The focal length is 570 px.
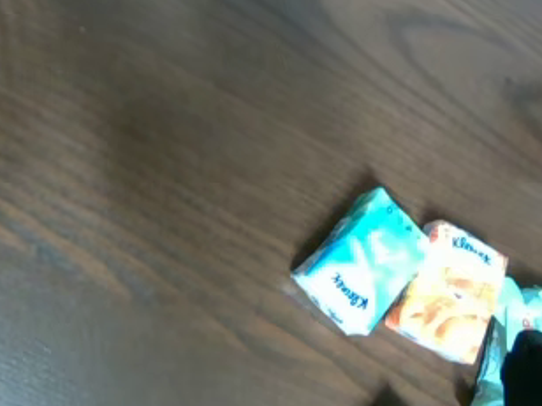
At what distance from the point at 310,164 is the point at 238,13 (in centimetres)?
11.3

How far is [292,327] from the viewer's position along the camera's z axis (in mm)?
353

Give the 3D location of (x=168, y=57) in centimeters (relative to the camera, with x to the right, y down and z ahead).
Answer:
(-6.6, -9.3, 35.6)

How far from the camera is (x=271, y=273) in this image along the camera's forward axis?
13.96 inches

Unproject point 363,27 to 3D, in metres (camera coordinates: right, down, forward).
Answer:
(0.065, -0.126, 0.408)

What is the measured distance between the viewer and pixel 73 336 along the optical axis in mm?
310

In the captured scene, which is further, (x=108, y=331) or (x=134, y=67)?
(x=134, y=67)

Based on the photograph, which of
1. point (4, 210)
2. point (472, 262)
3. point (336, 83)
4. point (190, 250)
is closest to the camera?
point (4, 210)

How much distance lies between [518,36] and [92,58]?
12.88 inches

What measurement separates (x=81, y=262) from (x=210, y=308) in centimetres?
7.9

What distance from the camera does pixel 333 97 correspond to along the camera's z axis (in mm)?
391

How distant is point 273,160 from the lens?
1.207ft

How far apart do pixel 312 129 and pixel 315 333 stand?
130 mm

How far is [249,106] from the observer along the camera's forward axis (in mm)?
369

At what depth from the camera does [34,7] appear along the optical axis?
33.2 centimetres

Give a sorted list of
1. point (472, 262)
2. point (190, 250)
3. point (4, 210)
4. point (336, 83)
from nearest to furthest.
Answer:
point (4, 210) → point (190, 250) → point (472, 262) → point (336, 83)

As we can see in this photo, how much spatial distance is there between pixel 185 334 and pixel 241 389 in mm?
45

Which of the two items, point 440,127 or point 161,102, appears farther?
point 440,127

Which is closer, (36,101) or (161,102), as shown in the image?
(36,101)

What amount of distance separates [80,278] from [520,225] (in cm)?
30.4

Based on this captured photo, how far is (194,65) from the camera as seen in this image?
361 mm

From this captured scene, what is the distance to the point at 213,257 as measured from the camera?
0.344 metres

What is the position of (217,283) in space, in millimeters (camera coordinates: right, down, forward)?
(-33, 48, 342)
